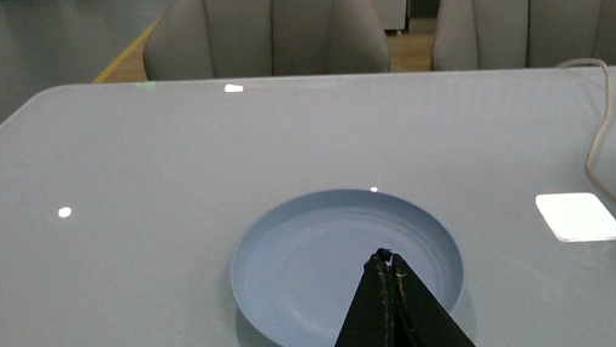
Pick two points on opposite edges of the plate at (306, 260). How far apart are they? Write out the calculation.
Actual size ≈ 19.8 cm
Edge pixels: (238, 306), (442, 227)
Apparent size = √((442 - 238)² + (306 - 227)²) = 219 px
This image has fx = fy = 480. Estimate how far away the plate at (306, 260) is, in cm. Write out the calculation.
Distance from the camera = focal length × actual size / apparent size = 480 × 19.8 / 219 = 43.4 cm
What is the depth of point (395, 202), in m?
0.485
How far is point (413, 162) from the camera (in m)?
0.595
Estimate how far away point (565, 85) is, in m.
0.786
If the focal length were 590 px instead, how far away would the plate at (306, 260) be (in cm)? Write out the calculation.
Distance from the camera = focal length × actual size / apparent size = 590 × 19.8 / 219 = 53.3 cm
